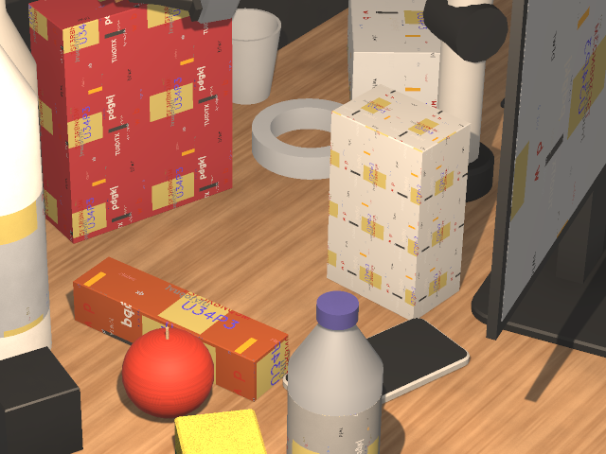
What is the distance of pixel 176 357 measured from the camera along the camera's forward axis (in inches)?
64.79

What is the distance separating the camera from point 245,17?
6.926ft

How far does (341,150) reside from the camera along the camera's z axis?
177.0 cm

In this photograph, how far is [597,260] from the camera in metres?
1.863

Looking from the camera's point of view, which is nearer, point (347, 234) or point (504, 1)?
point (347, 234)

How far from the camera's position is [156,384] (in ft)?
5.387

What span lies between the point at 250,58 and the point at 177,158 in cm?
19.4

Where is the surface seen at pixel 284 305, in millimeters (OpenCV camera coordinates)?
(-16, 68, 1815)

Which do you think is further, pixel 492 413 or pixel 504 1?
pixel 504 1

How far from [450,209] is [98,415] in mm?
341

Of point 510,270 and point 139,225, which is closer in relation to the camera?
point 510,270

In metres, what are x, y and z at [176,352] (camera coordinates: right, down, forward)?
(-0.098, 0.097, 1.648)

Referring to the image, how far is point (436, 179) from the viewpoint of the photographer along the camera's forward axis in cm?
173.8

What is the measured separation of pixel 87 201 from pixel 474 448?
0.436 metres

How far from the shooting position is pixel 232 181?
1.982 meters

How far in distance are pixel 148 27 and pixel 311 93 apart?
1.098 ft

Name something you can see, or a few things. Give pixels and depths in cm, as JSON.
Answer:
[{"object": "cup", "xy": [253, 54], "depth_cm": 206.3}]

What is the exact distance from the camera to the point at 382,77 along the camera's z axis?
2037 mm
